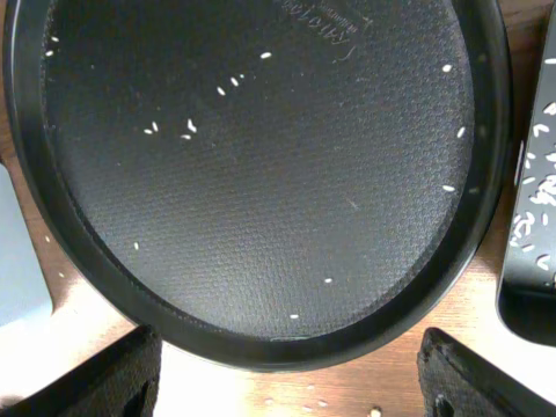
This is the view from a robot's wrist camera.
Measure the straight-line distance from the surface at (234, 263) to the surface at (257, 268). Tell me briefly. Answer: The 3D distance between the surface at (234, 263) and the surface at (257, 268) comes to 0.8 in.
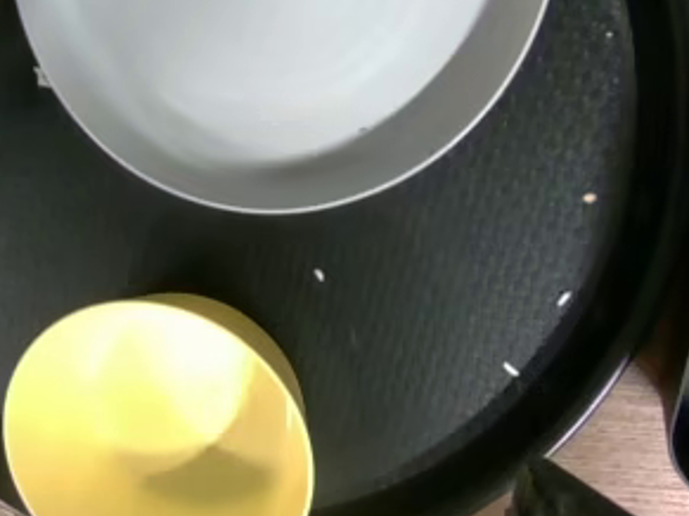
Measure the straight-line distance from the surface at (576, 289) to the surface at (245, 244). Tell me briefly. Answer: The 3D distance between the surface at (576, 289) and the surface at (245, 244) comes to 4.8 in.
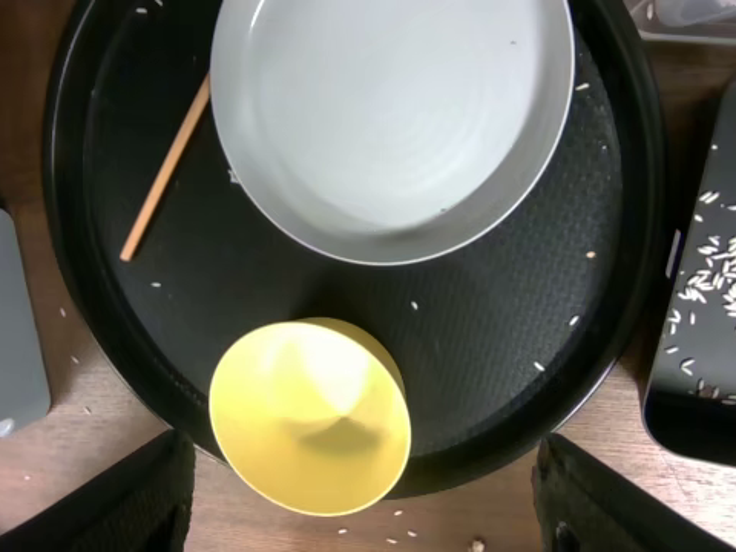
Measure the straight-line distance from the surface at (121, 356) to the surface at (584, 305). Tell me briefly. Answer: The 3D distance between the surface at (121, 356) and the surface at (584, 305) comes to 11.9 in.
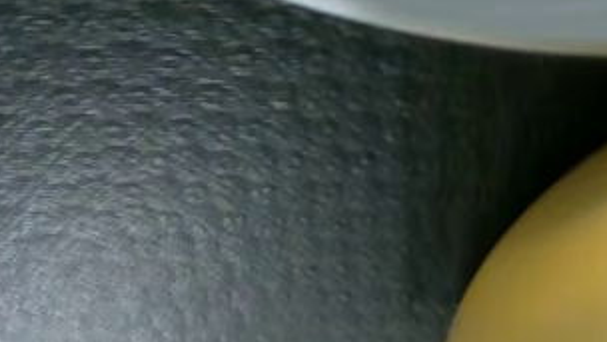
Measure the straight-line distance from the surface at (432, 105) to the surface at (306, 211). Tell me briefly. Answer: The 3D distance between the surface at (432, 105) and the surface at (306, 211) comes to 0.9 in.
